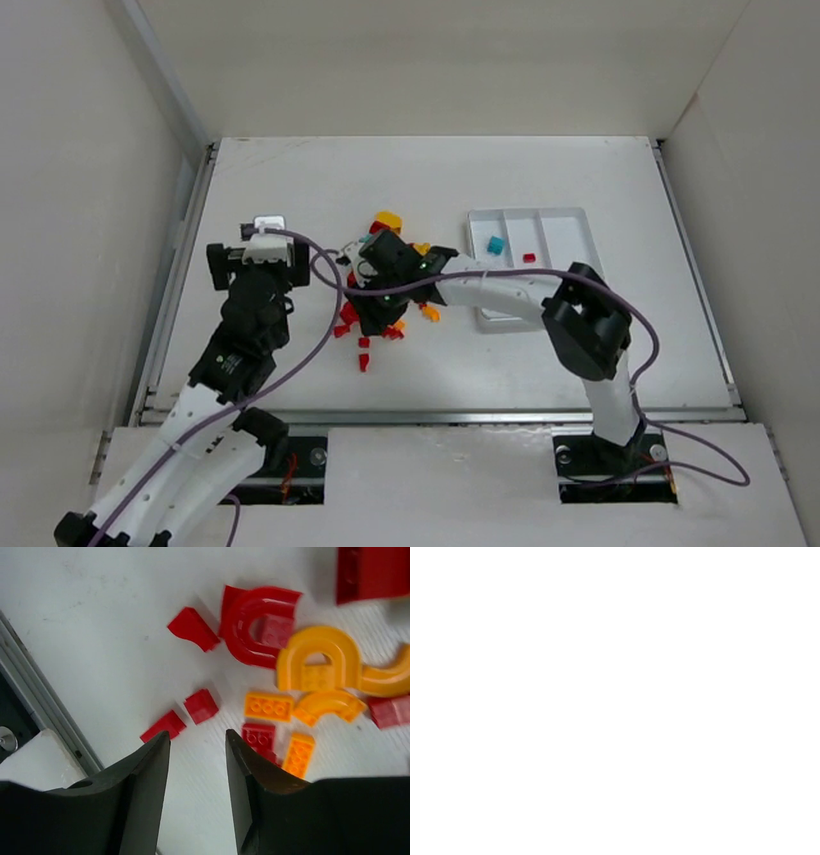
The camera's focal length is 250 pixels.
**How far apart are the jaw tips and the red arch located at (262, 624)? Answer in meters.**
Approx. 0.076 m.

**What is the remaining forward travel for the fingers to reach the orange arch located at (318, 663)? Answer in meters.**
Approx. 0.039 m.

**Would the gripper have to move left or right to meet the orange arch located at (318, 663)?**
Right.

